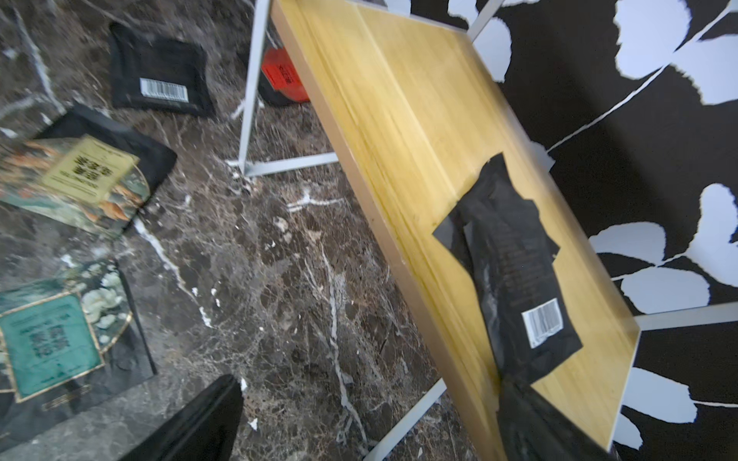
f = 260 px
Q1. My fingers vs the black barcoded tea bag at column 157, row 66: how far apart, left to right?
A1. left by 0.209 metres

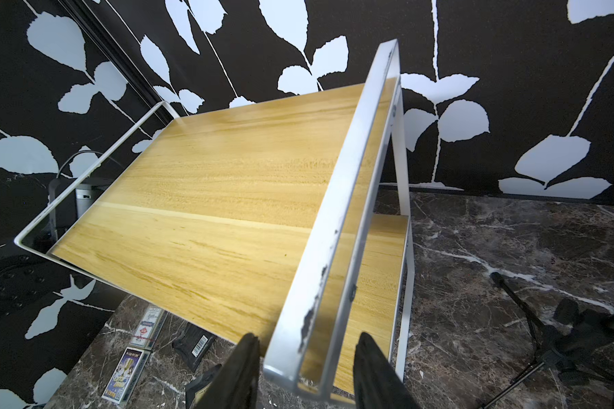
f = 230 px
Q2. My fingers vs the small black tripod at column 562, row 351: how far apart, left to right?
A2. right by 0.271 metres

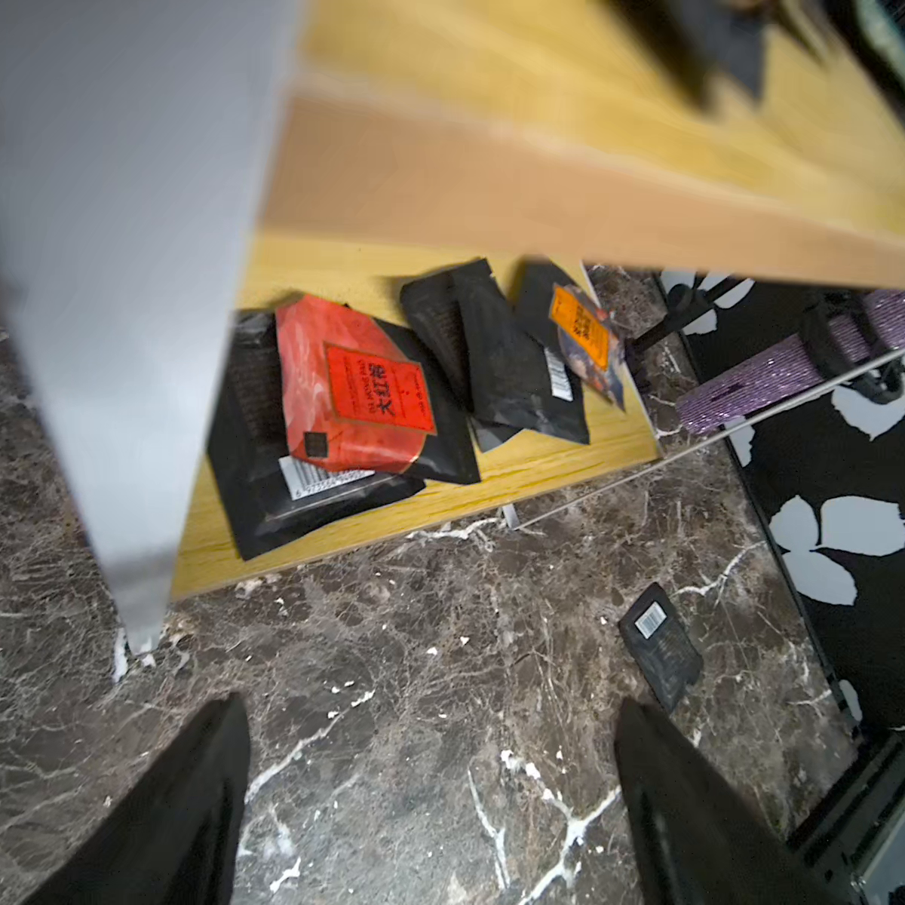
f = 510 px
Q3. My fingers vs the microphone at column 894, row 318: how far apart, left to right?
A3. right by 0.292 metres

